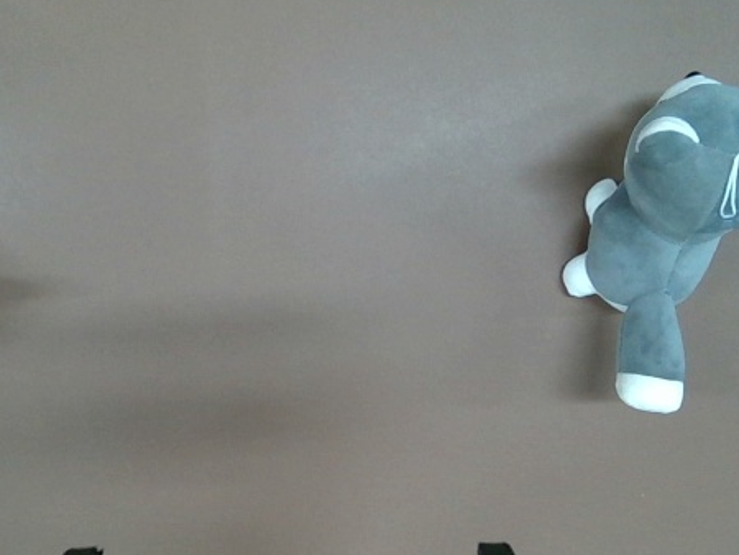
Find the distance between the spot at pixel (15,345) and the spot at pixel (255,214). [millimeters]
approximately 277 mm
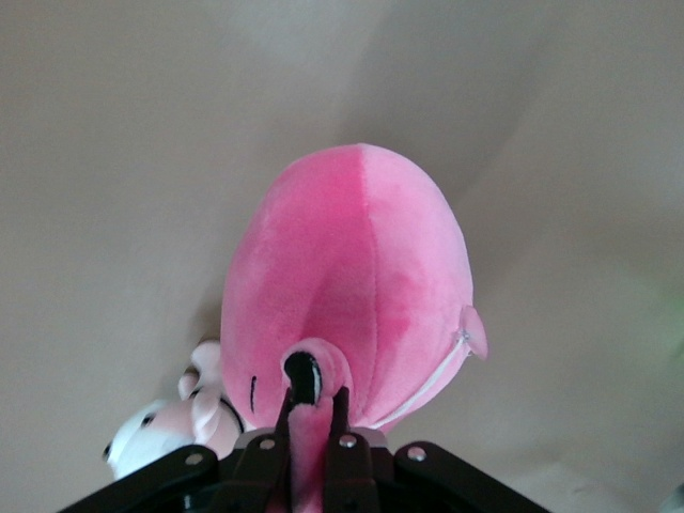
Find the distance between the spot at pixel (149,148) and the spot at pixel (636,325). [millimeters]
approximately 599 mm
